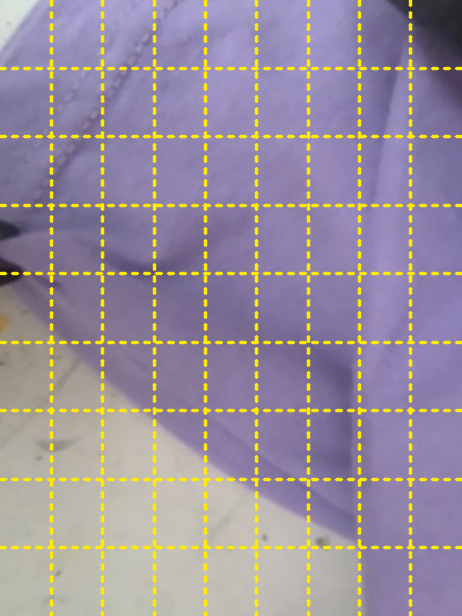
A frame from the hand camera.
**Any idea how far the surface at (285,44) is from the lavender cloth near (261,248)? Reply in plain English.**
Best guess: 1.7 inches.

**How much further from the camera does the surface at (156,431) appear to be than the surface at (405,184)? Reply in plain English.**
That's about 0.9 inches.

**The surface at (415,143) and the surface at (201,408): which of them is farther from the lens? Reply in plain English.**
That would be the surface at (201,408).

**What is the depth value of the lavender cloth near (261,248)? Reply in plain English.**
It's 3.7 inches away.

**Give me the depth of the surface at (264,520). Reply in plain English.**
It's about 4.0 inches away.

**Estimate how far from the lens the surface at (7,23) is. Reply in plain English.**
It's roughly 3.9 inches from the lens.

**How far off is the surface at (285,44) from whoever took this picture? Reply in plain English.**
3.6 inches.

